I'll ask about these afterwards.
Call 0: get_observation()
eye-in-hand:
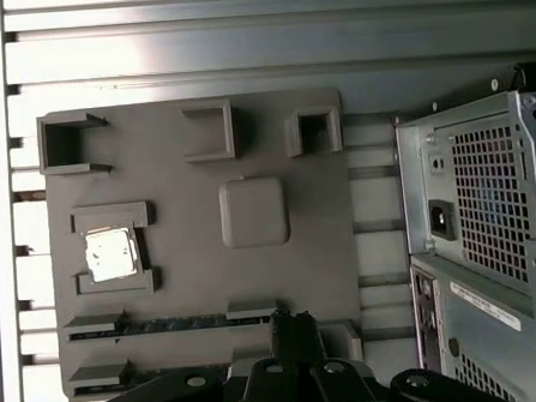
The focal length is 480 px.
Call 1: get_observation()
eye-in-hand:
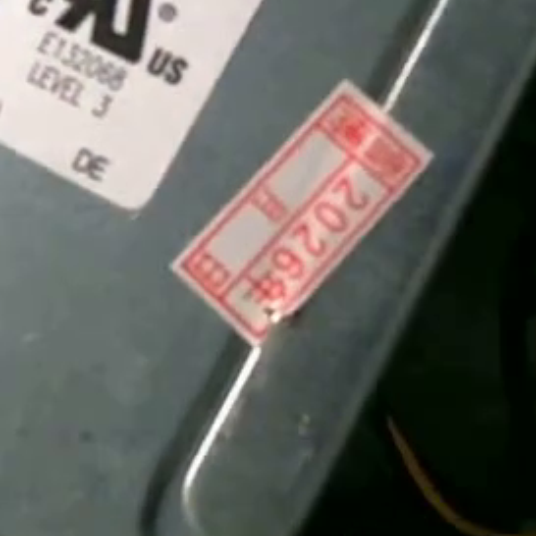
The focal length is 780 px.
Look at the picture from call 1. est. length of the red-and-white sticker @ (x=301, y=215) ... 1.5 cm
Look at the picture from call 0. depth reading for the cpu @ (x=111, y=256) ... 32.9 cm
